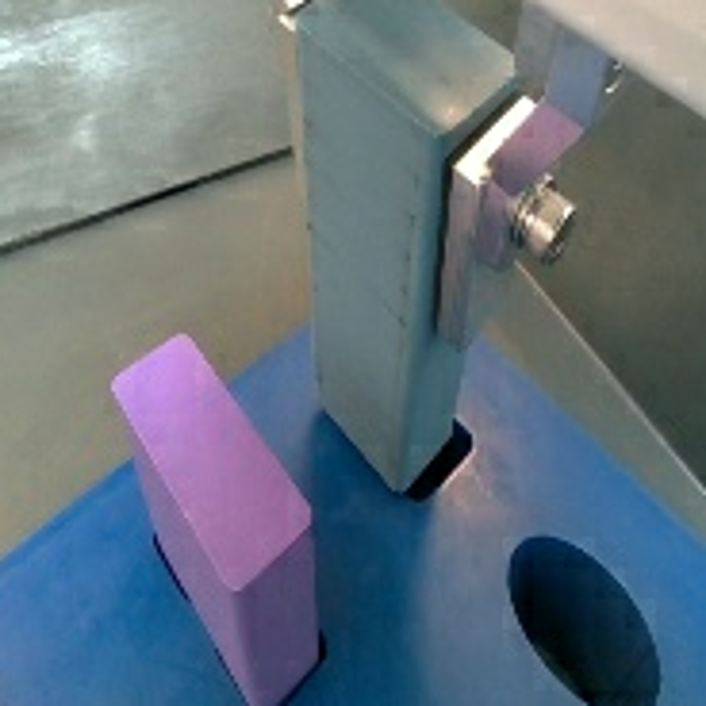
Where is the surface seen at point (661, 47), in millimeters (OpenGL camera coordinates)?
(35, 26, -67)

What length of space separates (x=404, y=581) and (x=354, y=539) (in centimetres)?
1.8

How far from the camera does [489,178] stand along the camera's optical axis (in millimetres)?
106

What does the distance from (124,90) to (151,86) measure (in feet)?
0.048

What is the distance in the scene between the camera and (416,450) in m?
0.174

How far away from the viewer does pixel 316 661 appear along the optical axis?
158mm

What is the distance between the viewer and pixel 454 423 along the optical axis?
20.5 cm

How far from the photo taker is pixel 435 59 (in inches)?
4.50

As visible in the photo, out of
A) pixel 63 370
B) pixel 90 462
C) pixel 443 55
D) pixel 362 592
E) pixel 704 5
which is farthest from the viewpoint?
pixel 63 370

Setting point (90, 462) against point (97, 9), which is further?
point (97, 9)

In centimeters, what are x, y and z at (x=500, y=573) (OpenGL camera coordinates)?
(4.3, -4.9, -17.4)

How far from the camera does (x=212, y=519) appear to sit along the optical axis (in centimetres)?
12.3

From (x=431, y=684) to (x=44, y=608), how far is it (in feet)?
0.348

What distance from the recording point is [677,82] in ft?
0.220

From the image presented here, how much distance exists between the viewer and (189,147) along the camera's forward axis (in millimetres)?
348

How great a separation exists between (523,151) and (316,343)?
8.7 centimetres

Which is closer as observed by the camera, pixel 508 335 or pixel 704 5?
pixel 704 5

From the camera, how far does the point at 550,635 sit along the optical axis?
0.204 meters

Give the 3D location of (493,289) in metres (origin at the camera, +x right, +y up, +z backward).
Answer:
(0.032, 0.011, -0.135)

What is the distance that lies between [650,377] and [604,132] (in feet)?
0.293

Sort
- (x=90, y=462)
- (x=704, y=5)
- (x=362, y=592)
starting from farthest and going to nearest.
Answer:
(x=90, y=462)
(x=362, y=592)
(x=704, y=5)

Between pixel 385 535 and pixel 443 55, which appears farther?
pixel 385 535

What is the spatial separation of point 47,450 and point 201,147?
161mm
